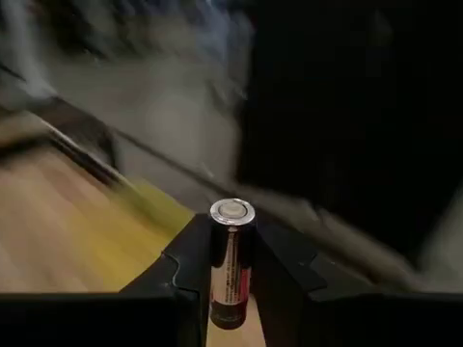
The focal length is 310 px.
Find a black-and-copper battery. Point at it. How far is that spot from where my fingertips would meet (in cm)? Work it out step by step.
Where the fingertips would meet: at (229, 228), depth ≈ 10.9 cm
Black-and-copper battery: at (232, 215), depth ≈ 9.8 cm
Ahead = object depth - fingertip depth = 9.8 - 10.9 = -1.1 cm
Right of the fingertips ≈ 0.0 cm
Down from the fingertips ≈ -0.6 cm
Total distance = √(ahead² + right² + down²) = √((-1.1)² + 0.0² + (-0.6)²) = 1.3 cm
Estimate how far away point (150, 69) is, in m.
4.01
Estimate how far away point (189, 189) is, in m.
1.93
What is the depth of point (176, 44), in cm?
484.5
